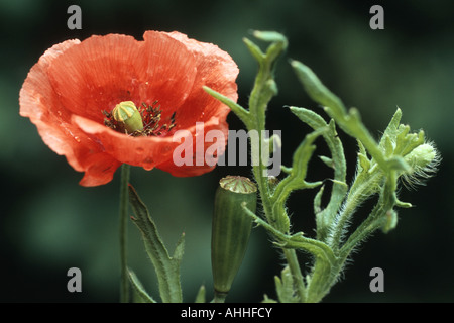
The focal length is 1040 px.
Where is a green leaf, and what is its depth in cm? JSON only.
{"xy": [331, 163], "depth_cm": 22.3}
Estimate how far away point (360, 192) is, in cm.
21.9
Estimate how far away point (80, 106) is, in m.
0.235
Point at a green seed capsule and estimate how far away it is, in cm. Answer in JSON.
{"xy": [230, 230], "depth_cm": 21.8}
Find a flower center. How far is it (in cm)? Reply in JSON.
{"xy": [137, 119], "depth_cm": 23.8}
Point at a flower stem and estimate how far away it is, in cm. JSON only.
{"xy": [124, 233], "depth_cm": 21.8}
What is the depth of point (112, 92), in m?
0.244
